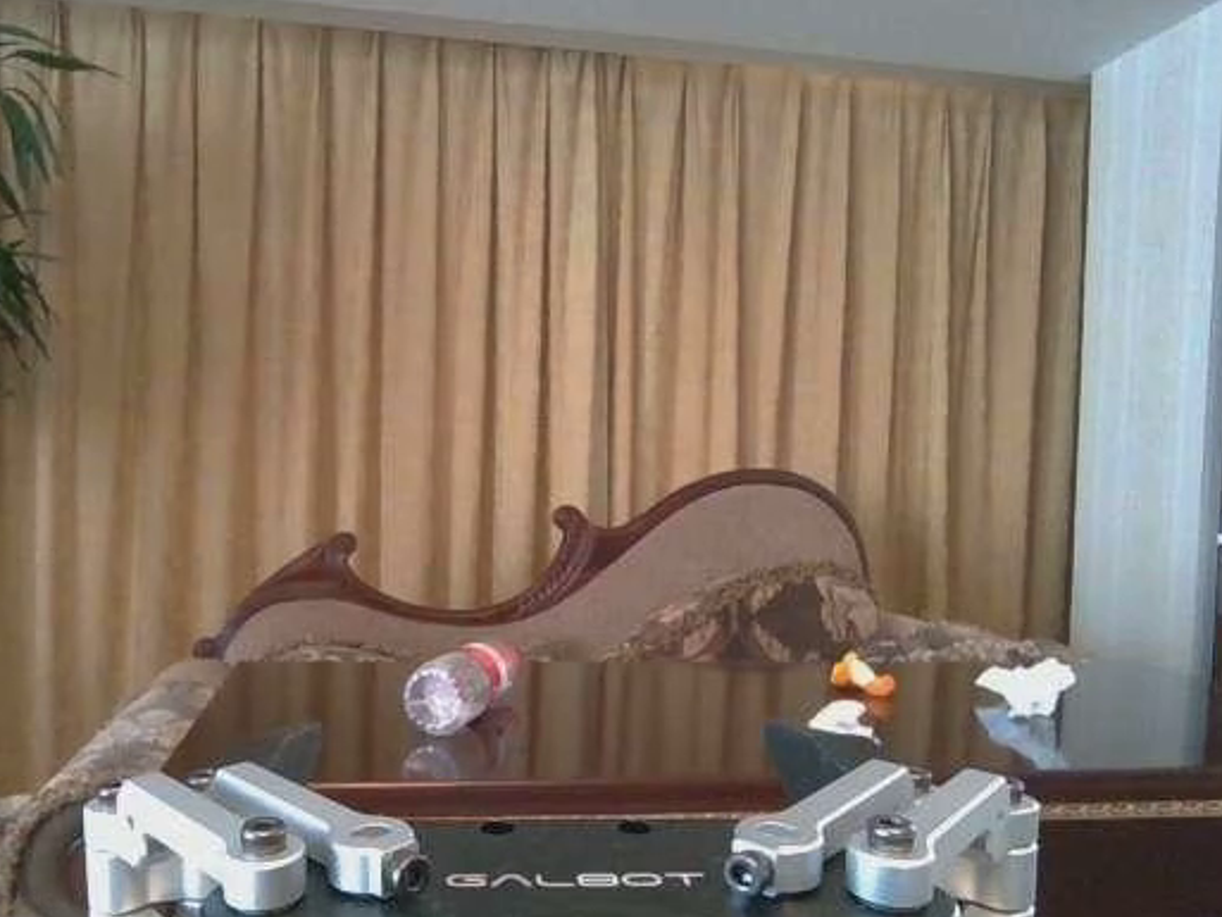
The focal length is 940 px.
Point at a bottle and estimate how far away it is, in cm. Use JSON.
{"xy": [463, 682], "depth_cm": 81.4}
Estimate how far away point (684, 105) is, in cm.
295.2
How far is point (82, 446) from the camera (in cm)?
269.3
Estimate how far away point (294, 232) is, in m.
2.76
